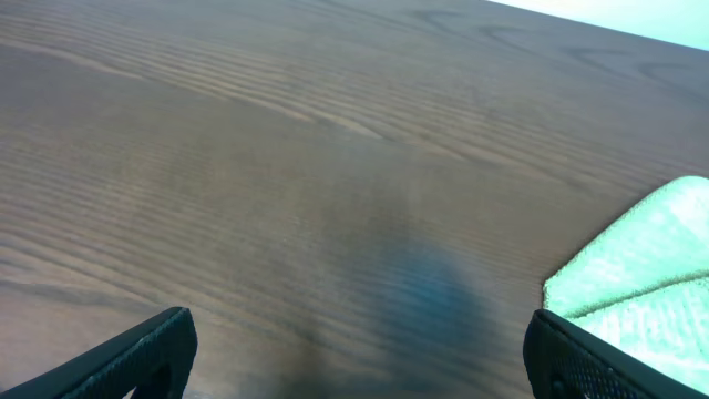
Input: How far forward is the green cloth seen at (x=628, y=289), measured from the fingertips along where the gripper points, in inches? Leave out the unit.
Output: 4.7
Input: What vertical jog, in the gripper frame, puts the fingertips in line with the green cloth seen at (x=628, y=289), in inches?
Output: down: 3.5
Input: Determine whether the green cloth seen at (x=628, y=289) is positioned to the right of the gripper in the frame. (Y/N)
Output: Y
